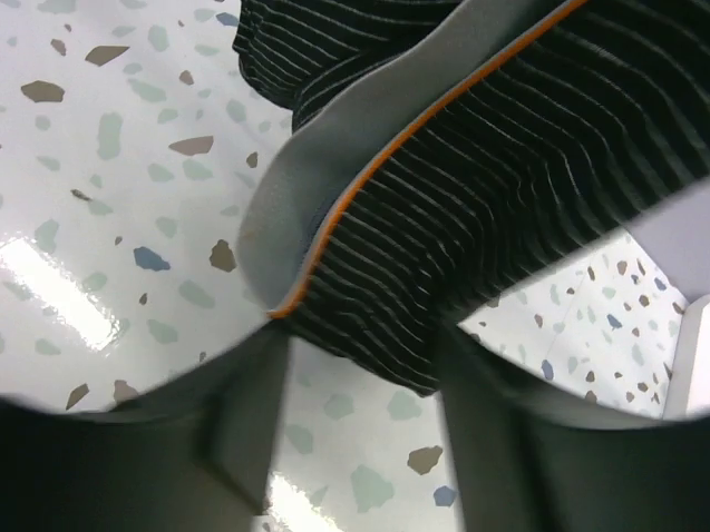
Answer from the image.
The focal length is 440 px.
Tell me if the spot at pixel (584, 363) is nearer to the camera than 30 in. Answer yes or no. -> yes
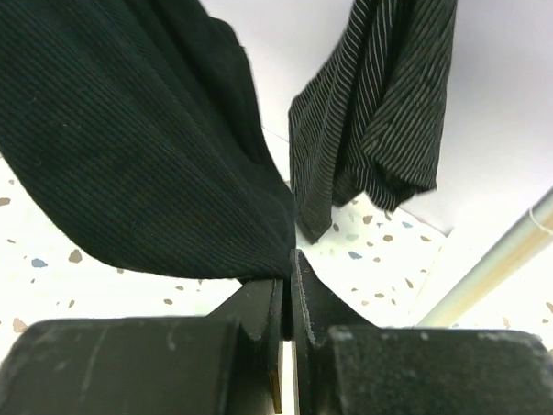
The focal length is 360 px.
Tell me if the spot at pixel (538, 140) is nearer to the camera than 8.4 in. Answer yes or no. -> no
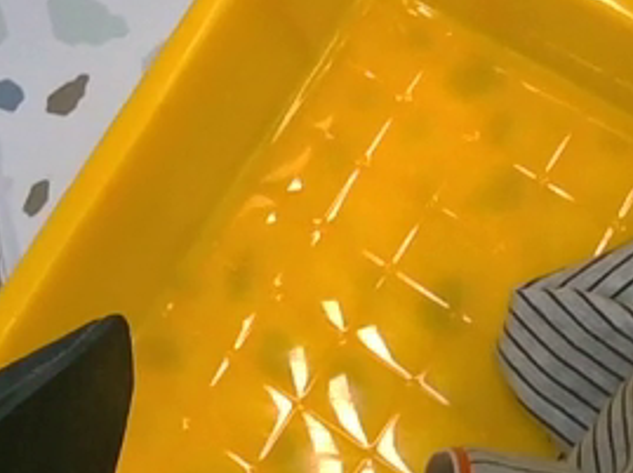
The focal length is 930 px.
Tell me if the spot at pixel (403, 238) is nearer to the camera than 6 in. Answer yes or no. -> no
